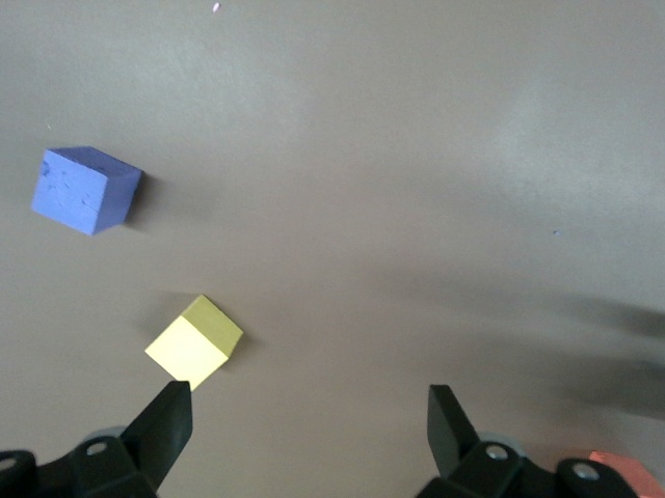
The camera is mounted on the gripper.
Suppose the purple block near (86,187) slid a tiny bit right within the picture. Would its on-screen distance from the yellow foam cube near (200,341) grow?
no
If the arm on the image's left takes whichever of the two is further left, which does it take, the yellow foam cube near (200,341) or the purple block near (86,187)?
the purple block
